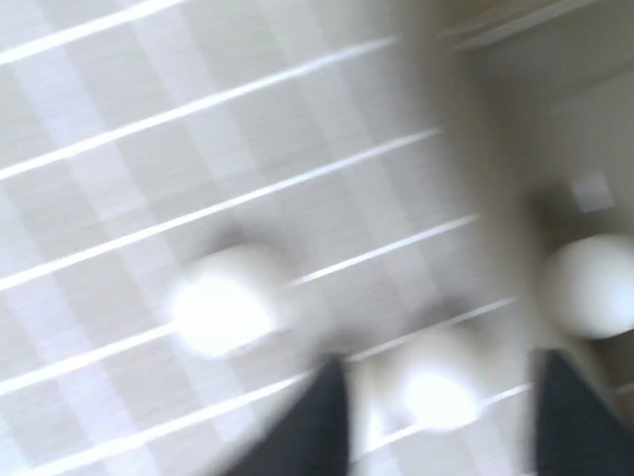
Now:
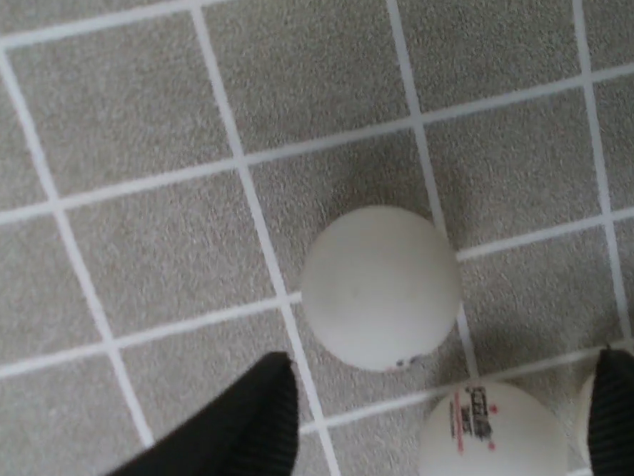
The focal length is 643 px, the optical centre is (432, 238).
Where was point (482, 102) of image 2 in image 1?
[281, 180]
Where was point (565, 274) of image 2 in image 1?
[363, 291]
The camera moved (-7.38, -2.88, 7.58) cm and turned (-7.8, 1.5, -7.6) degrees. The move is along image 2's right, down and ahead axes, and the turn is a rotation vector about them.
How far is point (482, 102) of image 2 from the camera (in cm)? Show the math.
Match in image 1: (281, 180)
Lens distortion: small
Corrected for the turn = (281, 180) rotated by (7.8, -1.5, 7.6) degrees = (274, 68)
Shift in x = 274 − 482 = -208 px
Pixels from centre = 274 − 432 = -158 px
Depth = (focal length × move right − pixels from centre × move ahead) ÷ shift = (643 × (-7.38) − (-158) × 7.58) ÷ (-208) = (-4745.34 − (-1197.64)) ÷ (-208) = -3547.7 ÷ (-208) = 17.1 cm
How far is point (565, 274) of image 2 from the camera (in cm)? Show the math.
Match in image 1: (363, 291)
Lens distortion: small
Corrected for the turn = (363, 291) rotated by (7.8, -1.5, 7.6) degrees = (345, 193)
Shift in x = 345 − 565 = -220 px
Pixels from centre = 345 − 432 = -87 px
Depth = (focal length × move right − pixels from centre × move ahead) ÷ shift = (643 × (-7.38) − (-87) × 7.58) ÷ (-220) = (-4745.34 − (-659.46)) ÷ (-220) = -4085.88 ÷ (-220) = 18.6 cm
